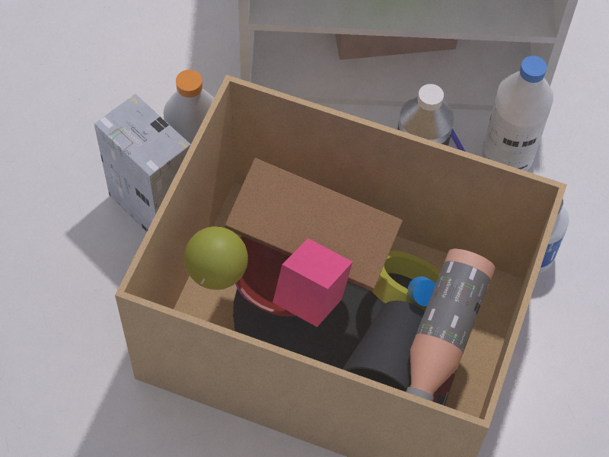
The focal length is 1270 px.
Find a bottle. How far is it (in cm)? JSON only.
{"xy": [448, 321], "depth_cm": 135.6}
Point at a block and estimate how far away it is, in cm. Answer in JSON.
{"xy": [312, 282], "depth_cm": 131.2}
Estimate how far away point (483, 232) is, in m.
1.511
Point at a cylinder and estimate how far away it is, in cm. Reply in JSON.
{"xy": [421, 290], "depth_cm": 141.7}
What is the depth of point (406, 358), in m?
1.385
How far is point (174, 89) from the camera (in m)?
1.699
